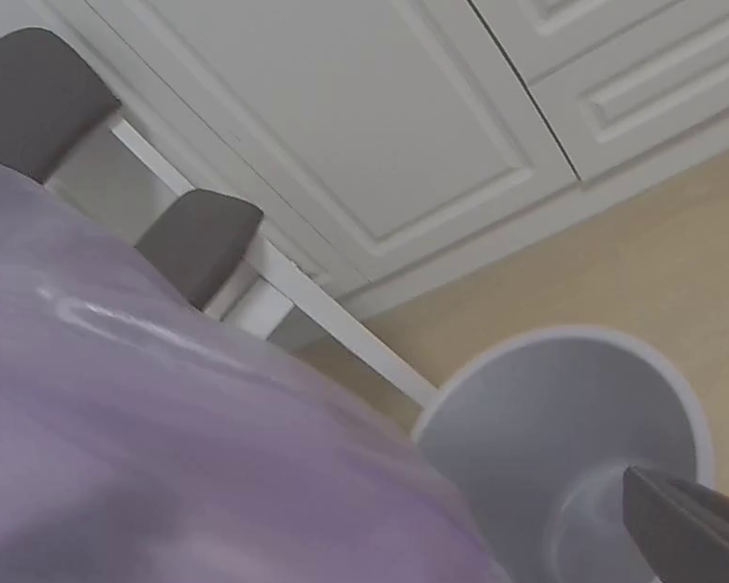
- Depth of point [678, 193] from the viewer? Measure in cm. Digits only.
= 62.6
- Does point [559, 382] lie farther from the camera than point [413, 9]?
= no
- How far off is point [369, 31] from whoever took this picture? Measure in cm. Digits only.
= 54.7
- Point [290, 21] or point [335, 192]: which one is farther away from the camera?
= point [335, 192]
- Give the depth of point [493, 451] relative to the camera. Measure in cm. Digits only.
= 42.1
- Distance between point [290, 21] and point [335, 192] please
Measure in cm. Digits only.
= 26.9
